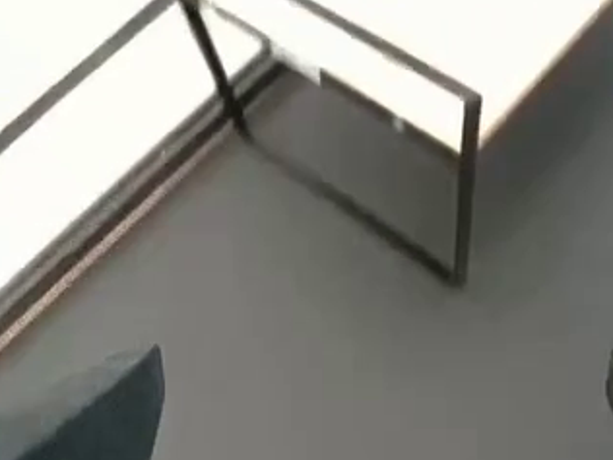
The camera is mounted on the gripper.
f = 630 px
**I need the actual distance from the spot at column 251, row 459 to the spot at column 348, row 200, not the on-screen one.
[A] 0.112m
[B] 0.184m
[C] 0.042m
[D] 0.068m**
[B] 0.184m

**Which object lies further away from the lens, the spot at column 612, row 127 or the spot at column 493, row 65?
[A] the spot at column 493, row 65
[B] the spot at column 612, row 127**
[B] the spot at column 612, row 127

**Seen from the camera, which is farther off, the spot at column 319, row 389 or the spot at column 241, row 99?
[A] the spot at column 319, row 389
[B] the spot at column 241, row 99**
[B] the spot at column 241, row 99

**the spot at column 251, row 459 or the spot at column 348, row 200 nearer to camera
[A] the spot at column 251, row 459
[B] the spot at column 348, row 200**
[A] the spot at column 251, row 459

